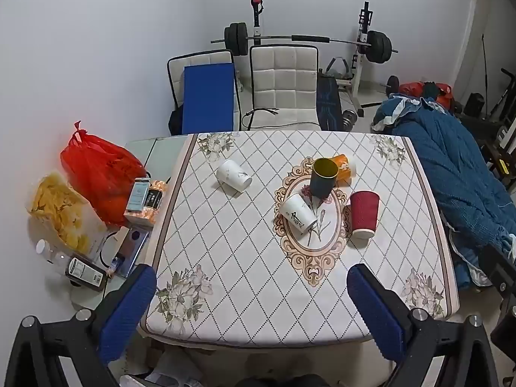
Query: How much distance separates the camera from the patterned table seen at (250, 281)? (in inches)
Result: 21.0 in
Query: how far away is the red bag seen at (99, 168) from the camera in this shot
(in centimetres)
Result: 56.7 cm
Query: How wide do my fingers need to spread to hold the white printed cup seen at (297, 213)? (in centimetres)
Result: 6.4 cm
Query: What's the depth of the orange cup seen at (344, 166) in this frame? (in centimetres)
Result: 62.5 cm
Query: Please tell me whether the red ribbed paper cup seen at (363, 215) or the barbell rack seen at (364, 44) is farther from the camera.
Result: the barbell rack
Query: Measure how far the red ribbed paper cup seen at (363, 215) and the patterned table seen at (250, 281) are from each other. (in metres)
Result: 0.327 m
